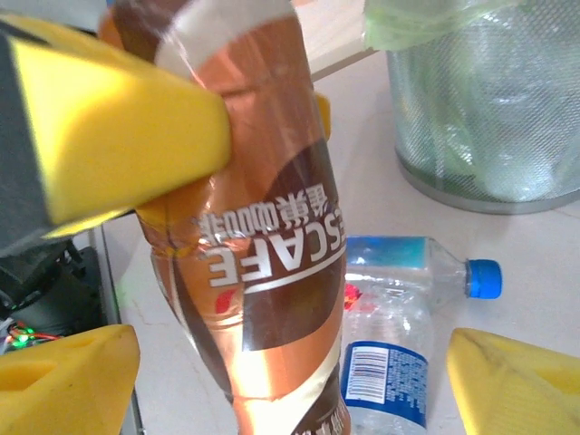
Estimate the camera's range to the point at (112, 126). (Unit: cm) Depth: 6.9 centimeters.
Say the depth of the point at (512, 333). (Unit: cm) 27.0 centimeters.
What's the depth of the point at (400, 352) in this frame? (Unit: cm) Somewhere near 22.4 centimeters.
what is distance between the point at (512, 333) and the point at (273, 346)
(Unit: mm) 259 millimeters or so.
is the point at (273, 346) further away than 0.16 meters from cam no
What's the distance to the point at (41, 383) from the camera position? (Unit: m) The depth is 0.063 meters.
